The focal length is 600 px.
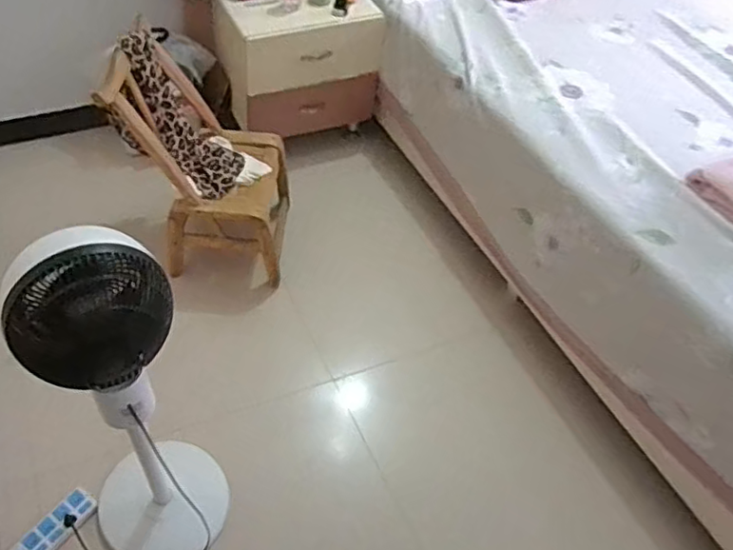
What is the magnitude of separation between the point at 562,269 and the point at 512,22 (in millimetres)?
778

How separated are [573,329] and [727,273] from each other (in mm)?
397

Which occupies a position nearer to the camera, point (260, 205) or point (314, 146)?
point (260, 205)

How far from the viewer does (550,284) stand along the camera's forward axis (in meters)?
1.64

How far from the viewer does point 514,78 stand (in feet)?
5.53

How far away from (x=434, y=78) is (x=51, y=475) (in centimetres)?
143.4

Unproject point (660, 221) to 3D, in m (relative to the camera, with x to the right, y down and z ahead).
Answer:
(0.607, -0.107, 1.393)

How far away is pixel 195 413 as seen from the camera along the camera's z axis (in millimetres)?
1622

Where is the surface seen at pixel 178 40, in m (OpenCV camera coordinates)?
(-0.616, -0.757, 1.952)

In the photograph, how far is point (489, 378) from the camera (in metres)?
1.72

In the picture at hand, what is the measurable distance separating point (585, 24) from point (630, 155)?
0.58 meters

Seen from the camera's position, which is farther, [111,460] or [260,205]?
[260,205]

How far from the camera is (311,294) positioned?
168.7 cm

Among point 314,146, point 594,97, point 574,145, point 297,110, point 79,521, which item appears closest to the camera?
point 79,521

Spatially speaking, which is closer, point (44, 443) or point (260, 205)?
point (44, 443)

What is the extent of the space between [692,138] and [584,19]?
561 millimetres

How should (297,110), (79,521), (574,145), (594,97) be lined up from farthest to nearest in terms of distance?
(297,110) → (594,97) → (574,145) → (79,521)

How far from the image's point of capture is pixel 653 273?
51.85 inches

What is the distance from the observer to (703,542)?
150.0 cm

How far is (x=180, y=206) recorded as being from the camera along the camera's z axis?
156.1 centimetres

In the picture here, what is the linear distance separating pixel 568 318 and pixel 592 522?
0.55m

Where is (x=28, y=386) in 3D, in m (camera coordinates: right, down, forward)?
(-0.800, 0.263, 1.320)

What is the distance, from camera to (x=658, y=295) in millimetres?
1320
